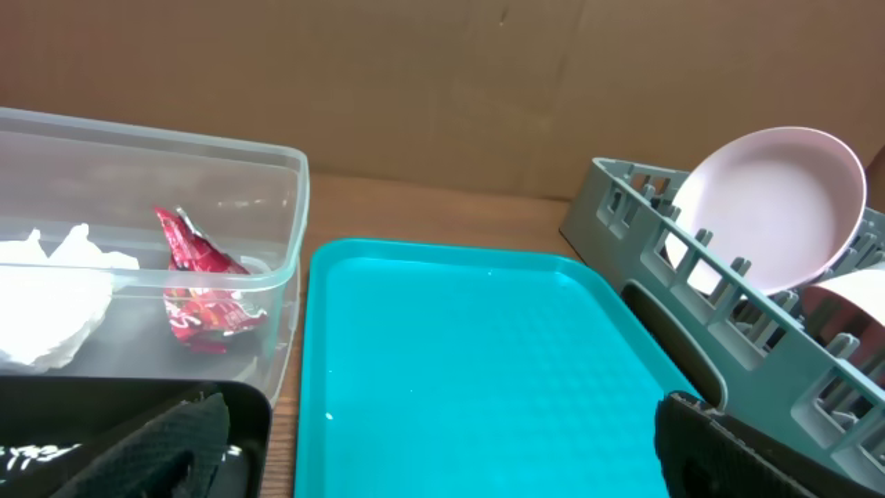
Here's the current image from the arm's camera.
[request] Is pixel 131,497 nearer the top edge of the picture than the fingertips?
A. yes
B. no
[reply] B
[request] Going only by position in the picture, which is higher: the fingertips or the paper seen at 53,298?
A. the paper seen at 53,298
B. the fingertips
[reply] A
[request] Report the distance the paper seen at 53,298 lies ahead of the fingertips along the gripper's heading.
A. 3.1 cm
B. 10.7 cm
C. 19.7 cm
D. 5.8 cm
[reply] B
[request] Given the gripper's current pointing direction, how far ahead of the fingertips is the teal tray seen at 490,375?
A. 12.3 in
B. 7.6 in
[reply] B
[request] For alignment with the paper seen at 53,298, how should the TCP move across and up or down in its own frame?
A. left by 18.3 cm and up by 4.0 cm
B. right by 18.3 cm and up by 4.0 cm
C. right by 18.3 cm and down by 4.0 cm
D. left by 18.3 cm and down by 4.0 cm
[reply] D
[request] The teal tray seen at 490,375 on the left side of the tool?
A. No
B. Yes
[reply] A
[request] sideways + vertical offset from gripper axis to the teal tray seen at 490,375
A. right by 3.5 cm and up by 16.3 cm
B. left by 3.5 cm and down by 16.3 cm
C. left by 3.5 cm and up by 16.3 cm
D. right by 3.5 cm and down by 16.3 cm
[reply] D
